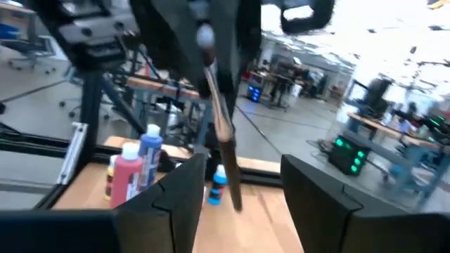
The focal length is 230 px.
- From the camera, how far is the pink bottle at (129,164)? [centimeters] Format: JSON
- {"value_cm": 40.6}
- You're trying to reach the pink bottle at (129,164). Move left or right? Format: JSON
- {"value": "left"}
- vertical offset of the pink bottle at (129,164) from the tool axis in the gripper frame? [centimeters] Format: JSON Count up as positive.
- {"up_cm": -15.3}
